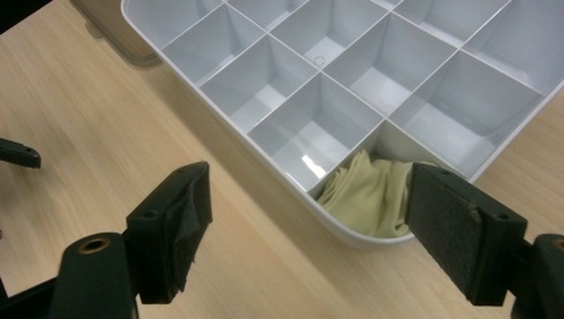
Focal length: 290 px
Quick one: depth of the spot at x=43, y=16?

I'd estimate 0.402 m.

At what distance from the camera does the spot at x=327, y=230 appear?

0.227 m or so.

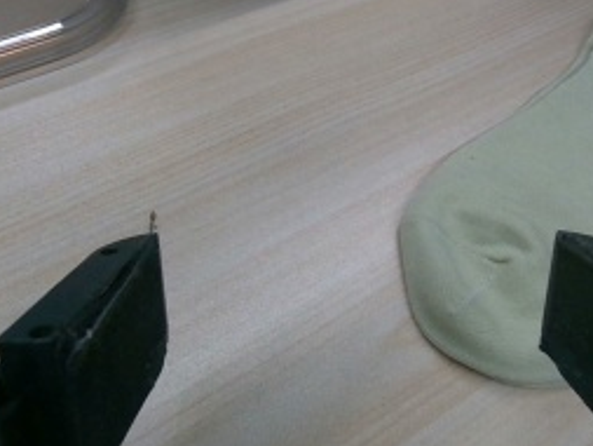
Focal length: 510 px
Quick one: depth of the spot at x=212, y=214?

I'd estimate 0.156 m.

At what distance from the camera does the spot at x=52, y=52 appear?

0.182 m or so.

